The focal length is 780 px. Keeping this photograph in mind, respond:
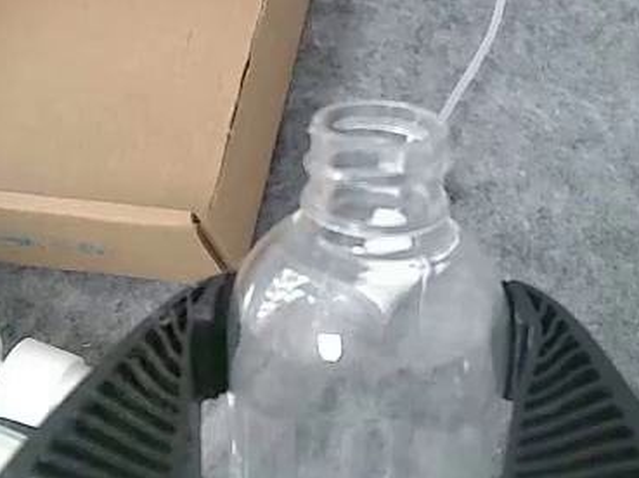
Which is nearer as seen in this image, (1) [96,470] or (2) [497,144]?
(1) [96,470]

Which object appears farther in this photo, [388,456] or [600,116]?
[600,116]

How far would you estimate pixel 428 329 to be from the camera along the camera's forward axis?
0.119 metres

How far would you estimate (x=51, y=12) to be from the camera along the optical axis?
1.004 feet

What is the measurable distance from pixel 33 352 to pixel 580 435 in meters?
0.179

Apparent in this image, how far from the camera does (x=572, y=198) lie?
0.246 m

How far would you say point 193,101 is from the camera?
0.279 meters

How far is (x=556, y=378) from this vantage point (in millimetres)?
109

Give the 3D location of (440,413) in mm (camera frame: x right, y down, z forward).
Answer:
(19, 27, 122)

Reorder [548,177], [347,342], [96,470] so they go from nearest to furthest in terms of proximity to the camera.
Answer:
[96,470] → [347,342] → [548,177]

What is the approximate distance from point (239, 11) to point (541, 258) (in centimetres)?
14.6

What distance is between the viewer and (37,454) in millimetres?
94

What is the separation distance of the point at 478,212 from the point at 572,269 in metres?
0.034

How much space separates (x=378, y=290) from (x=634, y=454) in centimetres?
4.3

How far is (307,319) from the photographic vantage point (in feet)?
0.390

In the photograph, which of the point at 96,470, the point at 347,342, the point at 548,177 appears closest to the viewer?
the point at 96,470

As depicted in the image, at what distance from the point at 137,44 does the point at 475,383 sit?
21.7 centimetres

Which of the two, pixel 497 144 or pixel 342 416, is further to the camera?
pixel 497 144

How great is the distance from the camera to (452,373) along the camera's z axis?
0.120m

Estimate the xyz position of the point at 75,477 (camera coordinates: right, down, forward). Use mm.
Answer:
(-27, 27, 92)

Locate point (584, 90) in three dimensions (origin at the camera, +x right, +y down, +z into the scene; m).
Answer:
(0.091, -0.051, 0.262)

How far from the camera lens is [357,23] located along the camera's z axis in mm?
287

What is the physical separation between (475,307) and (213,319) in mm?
41
